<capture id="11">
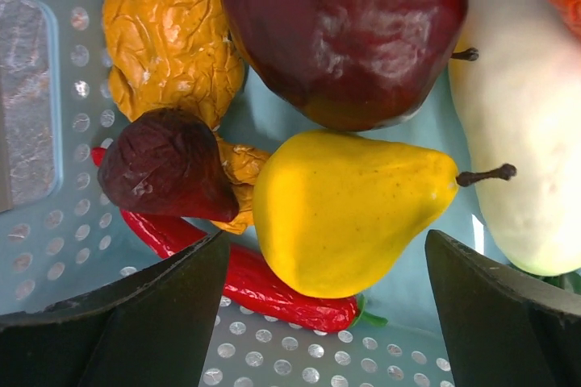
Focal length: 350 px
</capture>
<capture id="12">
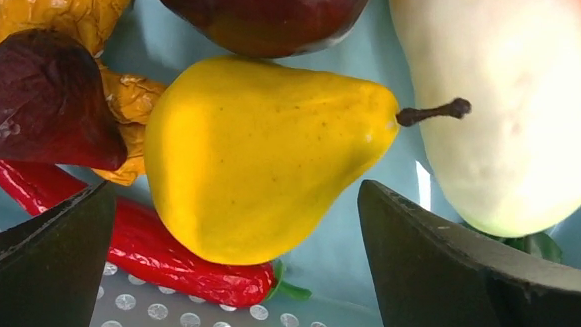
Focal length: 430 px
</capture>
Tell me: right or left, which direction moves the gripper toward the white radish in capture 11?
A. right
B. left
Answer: A
